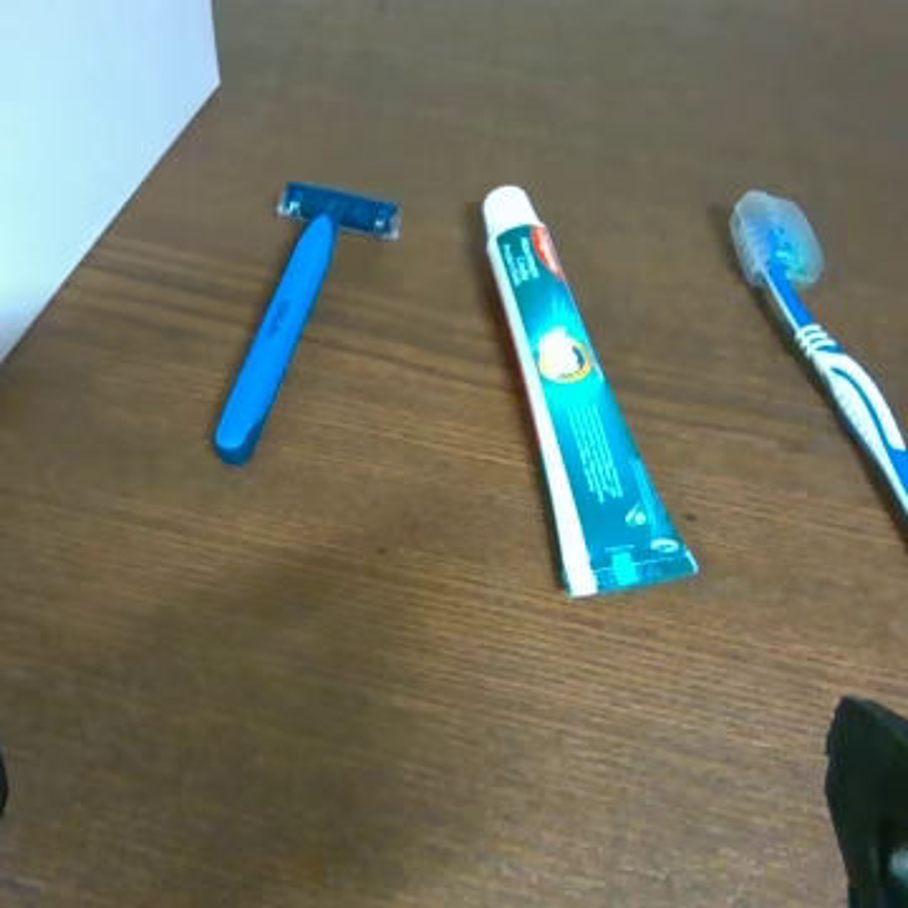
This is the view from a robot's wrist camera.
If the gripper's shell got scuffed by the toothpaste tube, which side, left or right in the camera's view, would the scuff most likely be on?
right
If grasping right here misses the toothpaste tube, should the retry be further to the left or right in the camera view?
right
